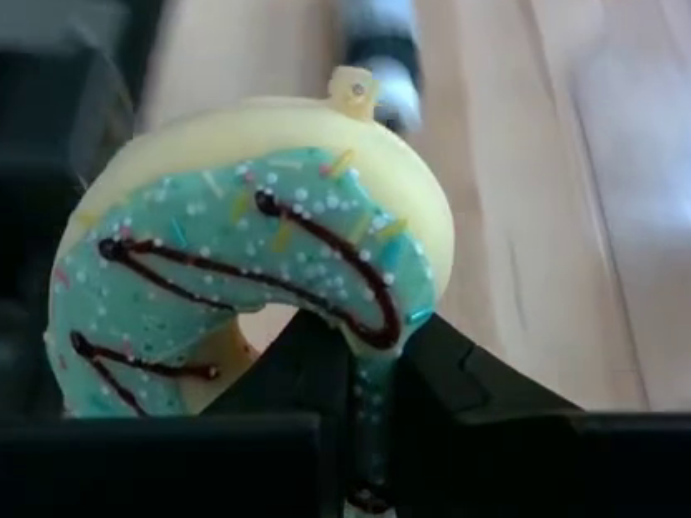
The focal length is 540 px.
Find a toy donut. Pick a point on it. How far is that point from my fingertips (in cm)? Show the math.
Where the fingertips would meet: at (369, 305), depth ≈ 10.9 cm
Toy donut: at (269, 203), depth ≈ 7.7 cm
Ahead = object depth - fingertip depth = 7.7 - 10.9 = -3.2 cm
Right of the fingertips ≈ -1.7 cm
Down from the fingertips ≈ -2.0 cm
Straight-line distance = sqrt(ahead^2 + right^2 + down^2) = sqrt((-3.2)^2 + (-1.7)^2 + (-2.0)^2) = 4.1 cm
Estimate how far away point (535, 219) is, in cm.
22.2
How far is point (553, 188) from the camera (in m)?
0.232
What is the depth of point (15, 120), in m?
0.141
